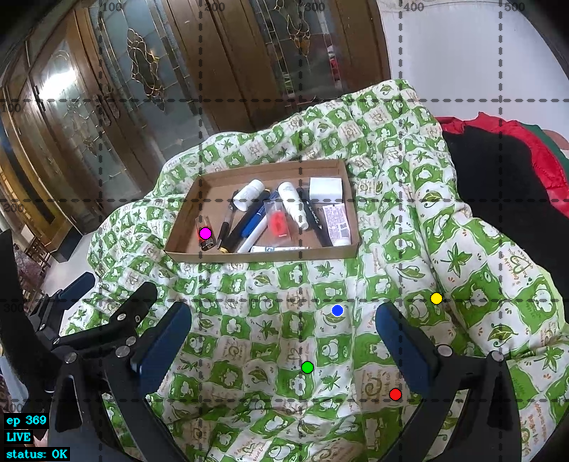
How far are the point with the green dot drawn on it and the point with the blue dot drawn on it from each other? 80 millimetres
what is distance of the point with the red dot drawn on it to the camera 108 millimetres
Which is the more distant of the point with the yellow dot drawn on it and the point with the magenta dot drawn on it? the point with the magenta dot drawn on it
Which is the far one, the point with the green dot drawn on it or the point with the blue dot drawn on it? the point with the blue dot drawn on it
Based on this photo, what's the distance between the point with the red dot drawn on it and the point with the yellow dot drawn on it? 93 millimetres
